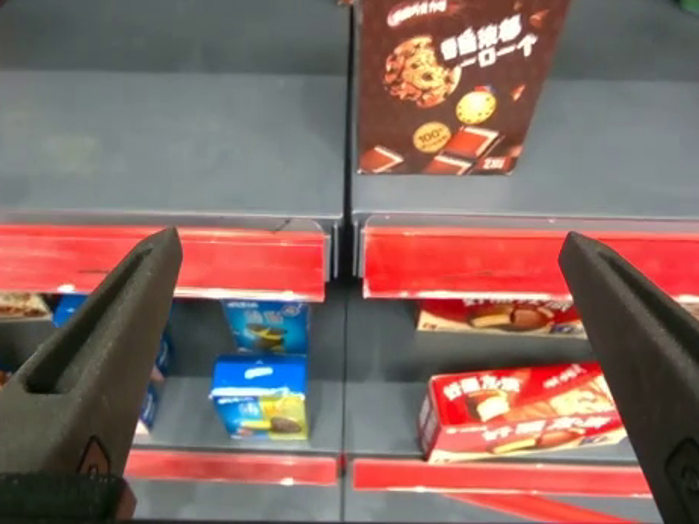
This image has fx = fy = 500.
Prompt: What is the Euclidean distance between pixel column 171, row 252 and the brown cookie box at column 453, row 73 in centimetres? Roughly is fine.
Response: 19 cm.

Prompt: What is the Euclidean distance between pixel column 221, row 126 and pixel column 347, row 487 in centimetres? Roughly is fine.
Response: 51 cm.

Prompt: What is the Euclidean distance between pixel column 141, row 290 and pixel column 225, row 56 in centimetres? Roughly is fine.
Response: 33 cm.

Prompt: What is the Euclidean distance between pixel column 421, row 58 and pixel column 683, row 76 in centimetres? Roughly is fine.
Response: 25 cm.

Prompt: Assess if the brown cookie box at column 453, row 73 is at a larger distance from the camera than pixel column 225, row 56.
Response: No.

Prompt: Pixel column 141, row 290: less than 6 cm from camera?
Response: No.

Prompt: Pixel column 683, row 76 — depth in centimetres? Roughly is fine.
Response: 37 cm.

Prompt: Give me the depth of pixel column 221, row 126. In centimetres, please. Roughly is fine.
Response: 33 cm.

